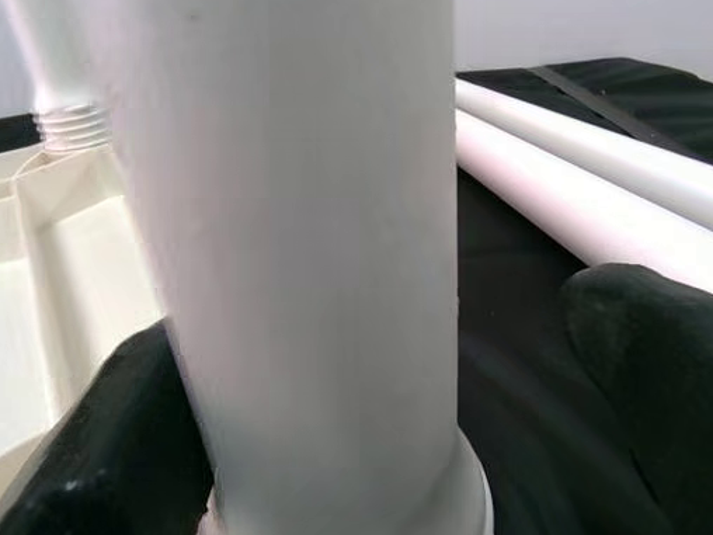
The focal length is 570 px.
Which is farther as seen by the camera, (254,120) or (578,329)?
(578,329)

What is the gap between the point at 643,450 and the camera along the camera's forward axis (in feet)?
0.248

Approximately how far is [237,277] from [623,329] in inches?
2.15

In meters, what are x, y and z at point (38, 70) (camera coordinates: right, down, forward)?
(-0.233, -0.144, 0.414)

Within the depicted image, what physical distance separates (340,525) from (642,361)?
0.147 feet

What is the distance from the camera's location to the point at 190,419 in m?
0.071

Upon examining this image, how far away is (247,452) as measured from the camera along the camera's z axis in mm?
68

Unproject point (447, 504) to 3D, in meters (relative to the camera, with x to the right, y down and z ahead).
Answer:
(0.013, 0.034, 0.081)

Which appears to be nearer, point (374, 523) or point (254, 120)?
point (254, 120)

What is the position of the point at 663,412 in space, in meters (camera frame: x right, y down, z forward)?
(0.038, 0.018, 0.070)

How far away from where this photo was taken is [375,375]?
2.54 inches

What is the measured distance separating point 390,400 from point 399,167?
0.027 meters

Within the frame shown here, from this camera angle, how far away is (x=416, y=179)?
0.061 m

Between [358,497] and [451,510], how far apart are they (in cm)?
1.7

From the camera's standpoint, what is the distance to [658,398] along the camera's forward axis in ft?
0.230

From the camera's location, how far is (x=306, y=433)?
6.6 centimetres

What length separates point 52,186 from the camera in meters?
0.299

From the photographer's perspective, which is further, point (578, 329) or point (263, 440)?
point (578, 329)

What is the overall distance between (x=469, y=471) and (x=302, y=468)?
0.031 m

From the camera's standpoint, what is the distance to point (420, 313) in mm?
66
